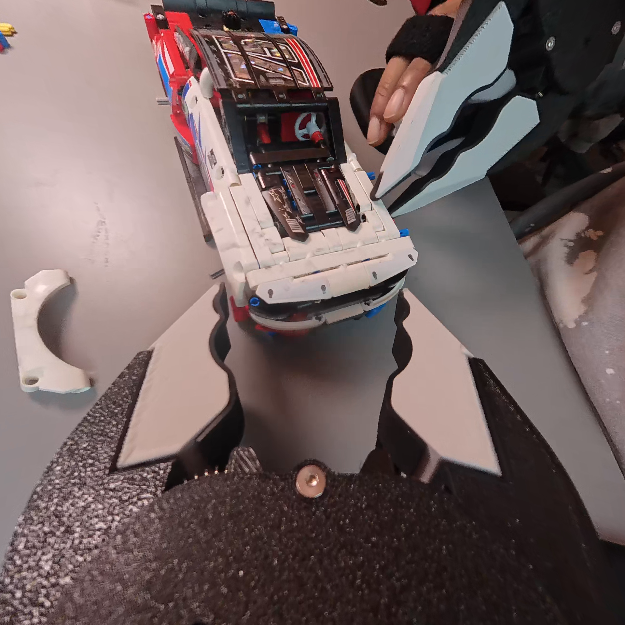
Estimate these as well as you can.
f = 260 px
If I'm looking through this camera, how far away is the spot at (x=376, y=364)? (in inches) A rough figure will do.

~7 in.

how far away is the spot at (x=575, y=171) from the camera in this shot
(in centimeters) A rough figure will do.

~141 cm.

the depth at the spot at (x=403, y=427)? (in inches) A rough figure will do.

~3 in.

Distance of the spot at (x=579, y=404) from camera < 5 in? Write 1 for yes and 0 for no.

0

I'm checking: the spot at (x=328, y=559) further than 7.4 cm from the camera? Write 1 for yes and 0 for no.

0

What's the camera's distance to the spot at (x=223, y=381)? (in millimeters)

~78 mm.

